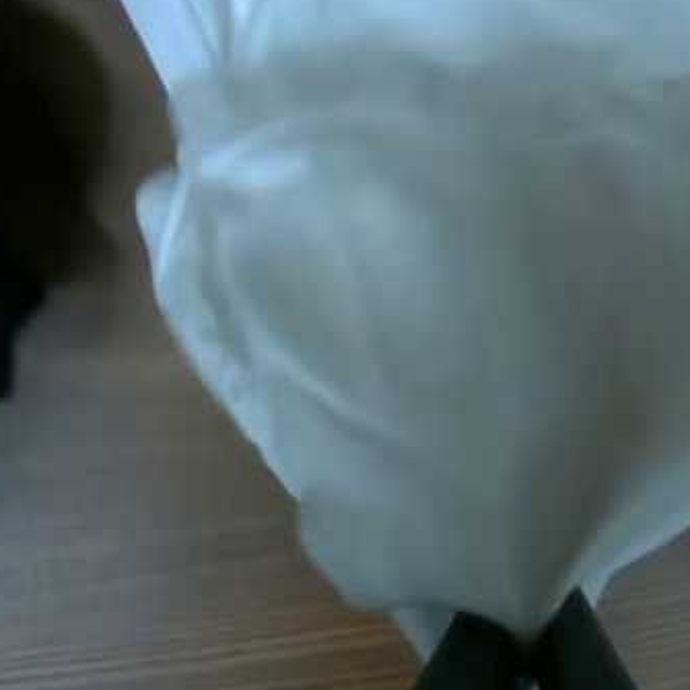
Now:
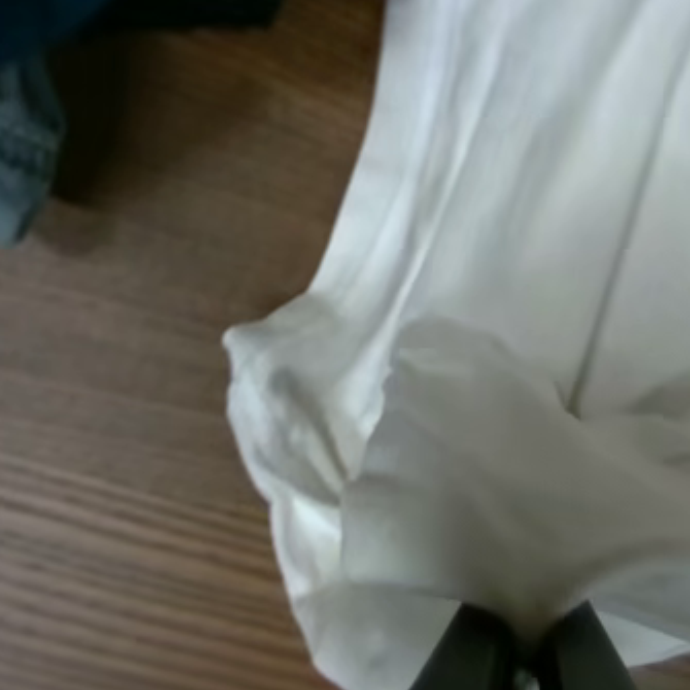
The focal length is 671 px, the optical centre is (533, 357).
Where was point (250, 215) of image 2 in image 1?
[70, 460]
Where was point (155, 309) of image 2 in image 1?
[33, 541]
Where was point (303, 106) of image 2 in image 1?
[74, 376]
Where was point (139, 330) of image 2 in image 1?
[28, 558]
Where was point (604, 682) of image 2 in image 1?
on the gripper
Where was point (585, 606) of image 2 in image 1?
on the gripper
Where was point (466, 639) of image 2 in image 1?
on the gripper
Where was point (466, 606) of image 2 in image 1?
on the gripper
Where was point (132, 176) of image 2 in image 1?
out of view
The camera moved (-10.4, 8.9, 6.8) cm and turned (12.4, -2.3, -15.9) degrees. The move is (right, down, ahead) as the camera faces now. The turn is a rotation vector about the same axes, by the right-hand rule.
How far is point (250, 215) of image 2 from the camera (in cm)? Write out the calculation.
Match in image 1: (70, 460)
Lens distortion: small
With the camera's turn undone = (70, 460) rotated by (-12.4, 2.3, 15.9) degrees = (62, 477)
Shift in y = 477 - 215 = 262 px
Pixels from centre = 477 - 357 = 120 px
Depth = (focal length * move down - pixels from centre * move ahead) / shift = (671 * 8.9 - 120 * 6.8) / 262 = (5971.9 - 816) / 262 = 5155.9 / 262 = 19.7 cm
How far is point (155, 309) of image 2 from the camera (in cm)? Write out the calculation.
Match in image 1: (33, 541)
Lens distortion: too large to triangulate
Estimated depth ≈ 19.6 cm
